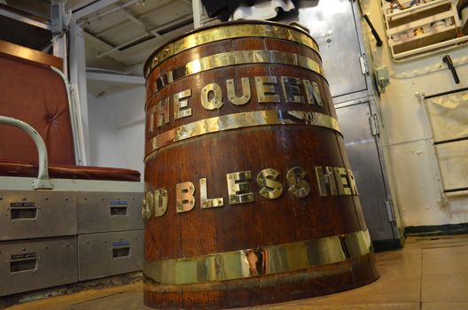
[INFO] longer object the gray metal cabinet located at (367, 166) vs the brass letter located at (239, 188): The gray metal cabinet.
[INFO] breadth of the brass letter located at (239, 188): 0.06 m.
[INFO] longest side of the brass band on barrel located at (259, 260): 0.64 m.
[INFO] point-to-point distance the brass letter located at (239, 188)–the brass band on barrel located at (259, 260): 0.21 m.
